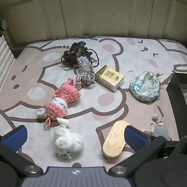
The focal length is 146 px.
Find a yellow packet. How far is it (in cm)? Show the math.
Location: (109, 77)
Edge pixels: (98, 70), (120, 85)
Size in the image = sqrt((120 - 98)^2 + (85 - 70)^2) = 27 px
Physical size: about 7.7 cm
Distance = focal length * physical size / size in the image = 146 * 7.7 / 27 = 41.6 cm
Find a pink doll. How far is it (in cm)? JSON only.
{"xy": [59, 102], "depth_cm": 34.7}
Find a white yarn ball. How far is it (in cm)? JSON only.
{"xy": [68, 142], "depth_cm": 27.9}
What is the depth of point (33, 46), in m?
0.582
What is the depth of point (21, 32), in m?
0.580
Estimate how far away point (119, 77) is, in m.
0.400
